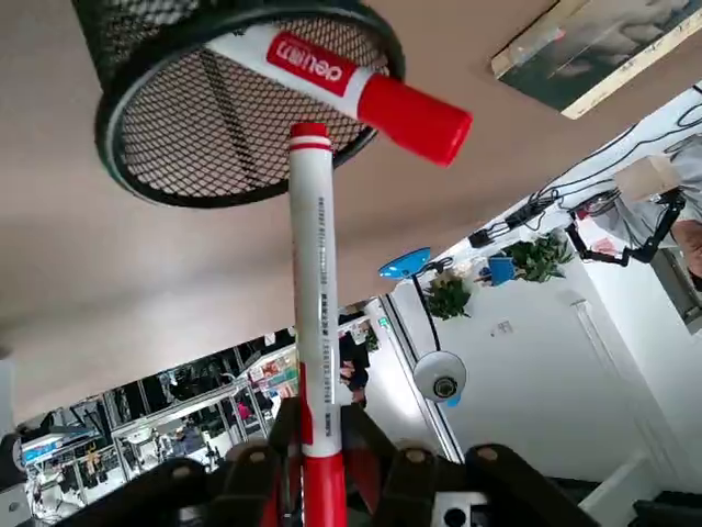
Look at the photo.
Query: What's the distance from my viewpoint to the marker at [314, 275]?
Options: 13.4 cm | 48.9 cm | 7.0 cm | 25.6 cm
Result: 13.4 cm
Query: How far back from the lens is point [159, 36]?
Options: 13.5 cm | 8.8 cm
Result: 8.8 cm
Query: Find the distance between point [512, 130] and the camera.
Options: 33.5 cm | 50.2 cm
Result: 50.2 cm
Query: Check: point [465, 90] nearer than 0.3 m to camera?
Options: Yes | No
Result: No
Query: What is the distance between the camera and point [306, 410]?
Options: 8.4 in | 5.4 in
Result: 5.4 in
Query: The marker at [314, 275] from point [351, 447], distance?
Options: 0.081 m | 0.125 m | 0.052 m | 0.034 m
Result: 0.052 m
